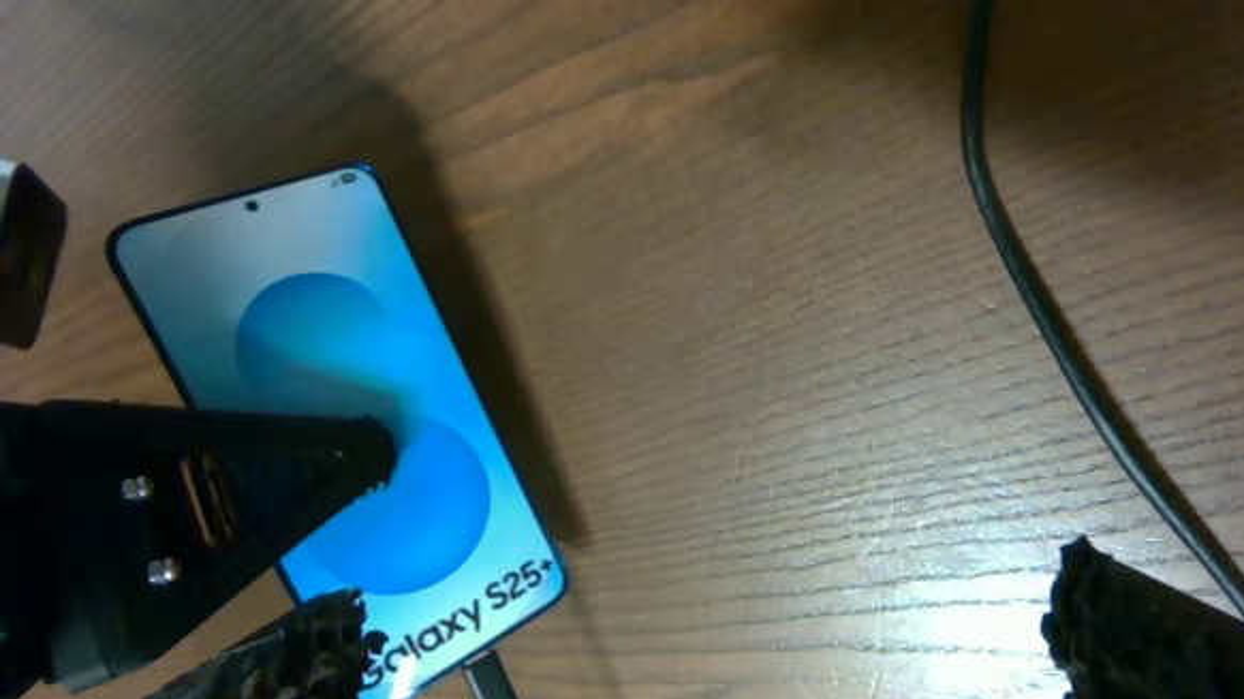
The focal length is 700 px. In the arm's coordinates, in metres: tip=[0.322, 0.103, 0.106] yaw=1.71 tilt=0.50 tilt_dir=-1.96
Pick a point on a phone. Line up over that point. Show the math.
Phone: pixel (268, 274)
Spot straight below the gripper: (853, 434)
Error right in the image ≈ -0.159 m
Error up in the image ≈ 0.045 m
Image right, in the arm's axes = (cos(yaw), sin(yaw)) = (cos(1.71), sin(1.71)) = (-0.139, 0.990)
Image up, in the arm's axes = (-sin(yaw), cos(yaw)) = (-0.990, -0.139)
Move = error right × image right + error up × image up = -0.159 × (-0.139, 0.990) + 0.045 × (-0.990, -0.139) = (-0.022, -0.164) m
Goal = tip + move = (0.322, 0.103) + (-0.022, -0.164) = (0.300, -0.061) m
Distance to move = √((-0.022)² + (-0.164)²) = 0.165 m
Lined up before the move (within 0.02 m)? 0.165 ≥ 0.02, so no
